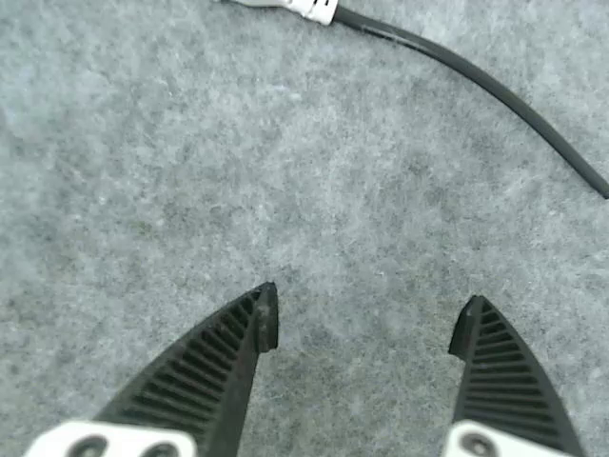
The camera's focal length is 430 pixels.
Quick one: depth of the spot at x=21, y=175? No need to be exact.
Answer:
Approx. 5 in.
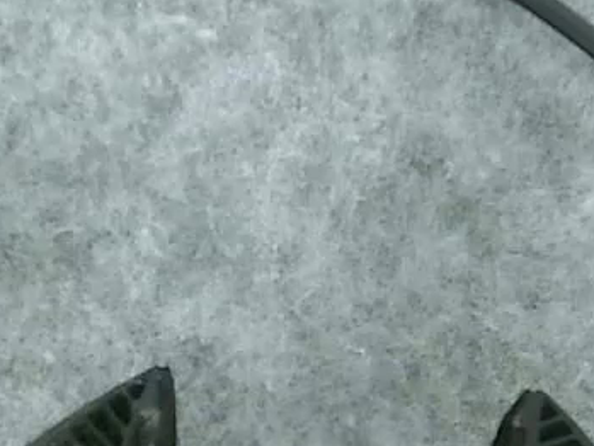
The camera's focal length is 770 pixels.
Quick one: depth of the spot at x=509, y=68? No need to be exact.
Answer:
Approx. 6 in.
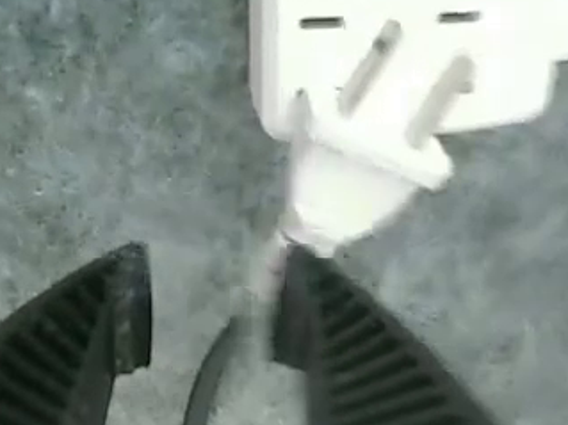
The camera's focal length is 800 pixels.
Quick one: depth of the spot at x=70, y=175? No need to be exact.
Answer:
Approx. 6 in.
